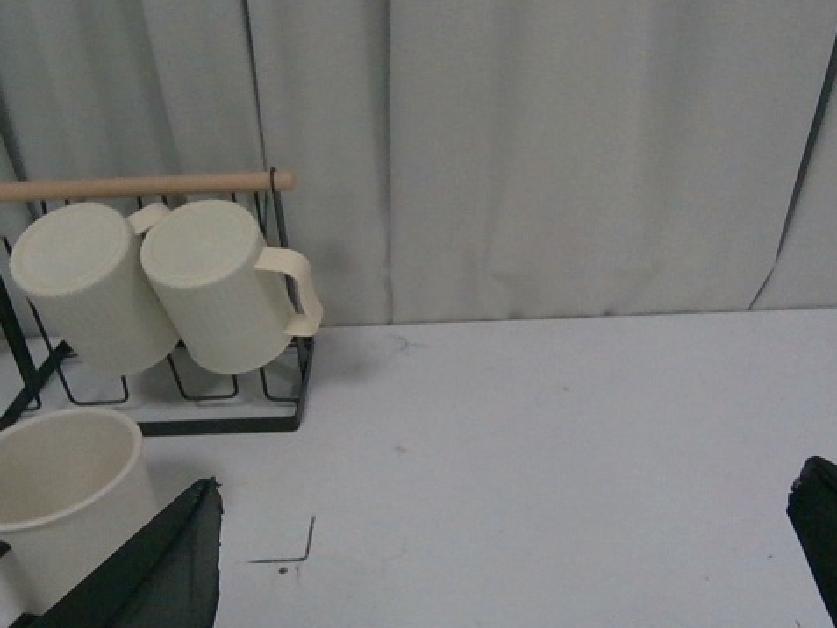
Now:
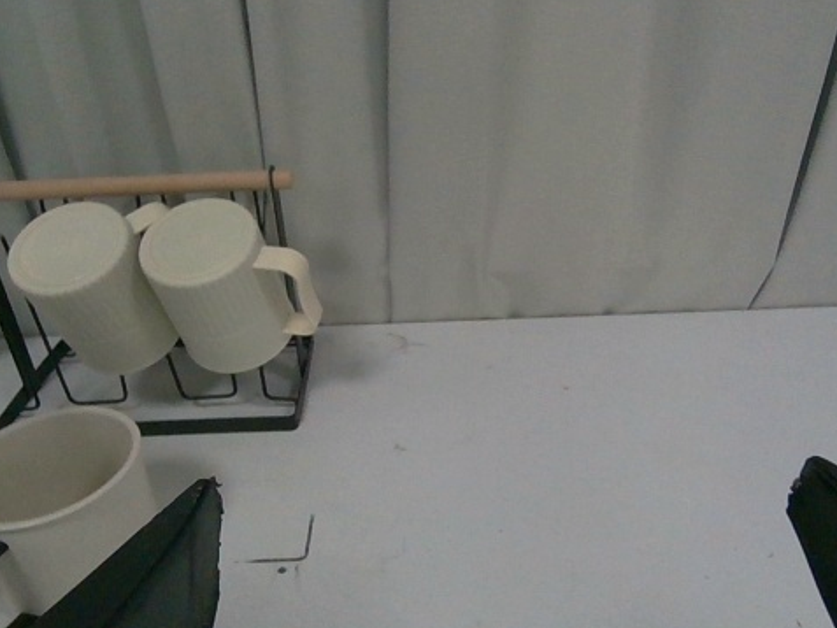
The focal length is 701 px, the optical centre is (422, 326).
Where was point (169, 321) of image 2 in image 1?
[170, 323]
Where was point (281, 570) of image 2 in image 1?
[282, 571]
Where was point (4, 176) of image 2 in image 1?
[5, 177]
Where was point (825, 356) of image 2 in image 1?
[825, 358]
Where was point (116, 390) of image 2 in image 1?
[117, 391]
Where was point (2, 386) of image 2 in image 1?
[3, 387]
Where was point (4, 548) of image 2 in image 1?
[6, 548]
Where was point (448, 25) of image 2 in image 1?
[448, 27]
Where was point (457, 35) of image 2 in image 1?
[457, 37]
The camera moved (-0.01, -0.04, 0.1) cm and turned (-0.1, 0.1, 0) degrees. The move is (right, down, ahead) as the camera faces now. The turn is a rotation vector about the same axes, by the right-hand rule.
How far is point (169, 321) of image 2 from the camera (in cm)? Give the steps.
Match in image 1: (170, 323)
Lens distortion: small
Corrected for the turn = (170, 323) rotated by (0.1, -0.1, 0) degrees = (169, 322)
Disparity in y = 322 - 321 = 1 px, too small to triangulate
Depth by eye ~ 46.9 cm
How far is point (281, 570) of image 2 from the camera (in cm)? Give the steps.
Match in image 1: (282, 571)
Lens distortion: small
Corrected for the turn = (282, 571) rotated by (0.1, -0.1, 0) degrees = (281, 570)
Disparity in x = 281 - 281 = 0 px, too small to triangulate
Depth by eye ~ 40.7 cm
